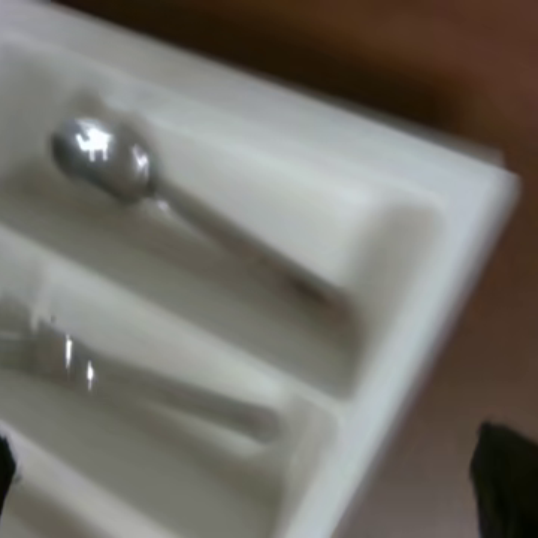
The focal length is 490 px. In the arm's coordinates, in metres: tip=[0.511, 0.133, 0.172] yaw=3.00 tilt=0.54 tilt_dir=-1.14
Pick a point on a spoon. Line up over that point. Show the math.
Spoon: pixel (100, 154)
Where the gripper would land: (335, 342)
Error right in the image ≈ -0.140 m
Error up in the image ≈ 0.106 m
Image right, in the arm's axes = (cos(yaw), sin(yaw)) = (cos(3.00), sin(3.00)) = (-0.990, 0.141)
Image up, in the arm's axes = (-sin(yaw), cos(yaw)) = (-0.141, -0.990)
Move = error right × image right + error up × image up = -0.140 × (-0.990, 0.141) + 0.106 × (-0.141, -0.990) = (0.124, -0.125) m
Goal = tip + move = (0.511, 0.133) + (0.124, -0.125) = (0.635, 0.008) m
Length of the move = √(0.124² + (-0.125)²) = 0.176 m
Lined up before moving (within 0.02 m)? 0.176 ≥ 0.02, so no
